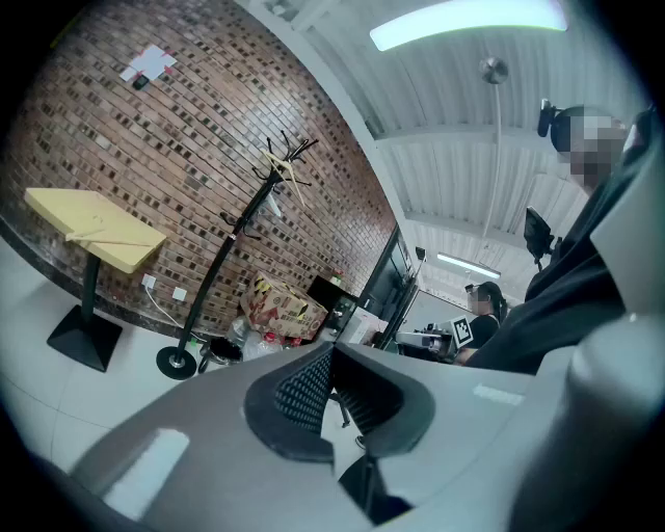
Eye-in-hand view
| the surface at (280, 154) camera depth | 102 cm |
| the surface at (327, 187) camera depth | 140 cm |
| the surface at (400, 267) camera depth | 131 cm |
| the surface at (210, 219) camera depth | 88 cm |
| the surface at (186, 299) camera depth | 90 cm |
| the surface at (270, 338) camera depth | 101 cm |
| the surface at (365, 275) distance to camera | 230 cm |
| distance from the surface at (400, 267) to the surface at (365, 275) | 101 cm |
